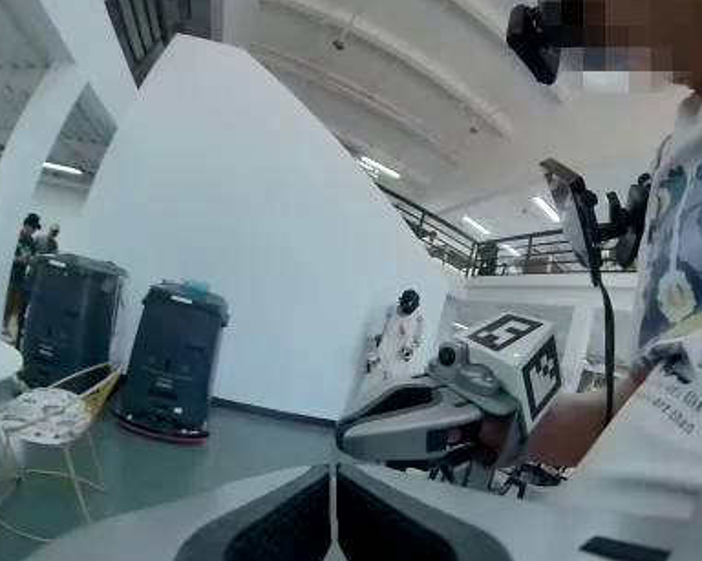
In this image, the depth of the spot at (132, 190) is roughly 84 in.
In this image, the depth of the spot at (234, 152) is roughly 99 in.
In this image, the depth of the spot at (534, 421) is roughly 7 in.
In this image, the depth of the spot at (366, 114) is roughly 227 in.
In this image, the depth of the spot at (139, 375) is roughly 57 in.
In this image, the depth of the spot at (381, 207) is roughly 122 in.
